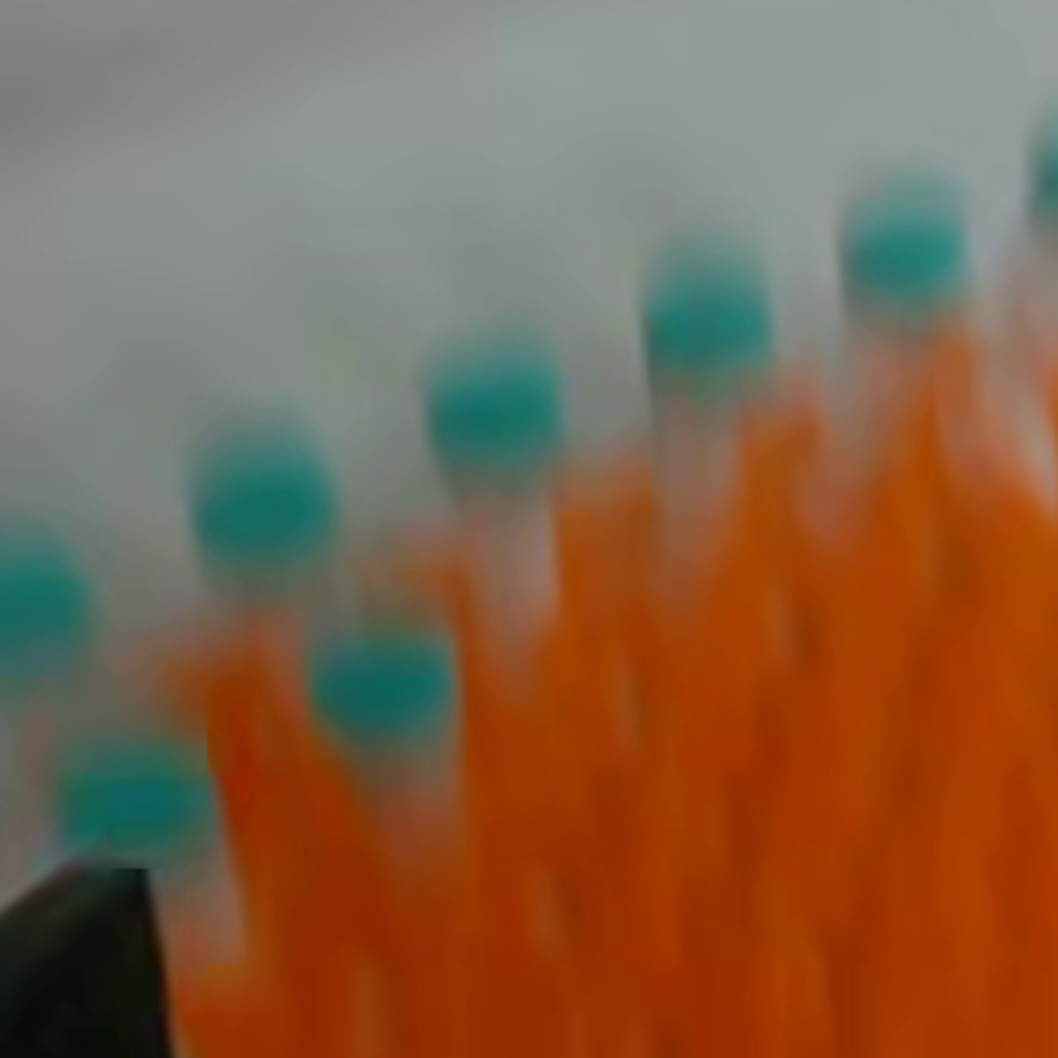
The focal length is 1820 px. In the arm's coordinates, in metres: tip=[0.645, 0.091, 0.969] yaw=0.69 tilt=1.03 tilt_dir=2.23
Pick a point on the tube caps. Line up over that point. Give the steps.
Tube caps: at (494, 401)
Spot straight below the gripper: below the image
Error right in the image ≈ -0.042 m
Error up in the image ≈ 0.235 m
Image right, in the arm's axes = (cos(yaw), sin(yaw)) = (cos(0.69), sin(0.69)) = (0.771, 0.637)
Image up, in the arm's axes = (-sin(yaw), cos(yaw)) = (-0.637, 0.771)
Move = error right × image right + error up × image up = -0.042 × (0.771, 0.637) + 0.235 × (-0.637, 0.771) = (-0.182, 0.154) m
Target = tip + move = (0.645, 0.091) + (-0.182, 0.154) = (0.463, 0.245) m
Length of the move = √((-0.182)² + 0.154²) = 0.238 m
Lined up to begin with (within 0.02 m)? 0.238 ≥ 0.02, so no
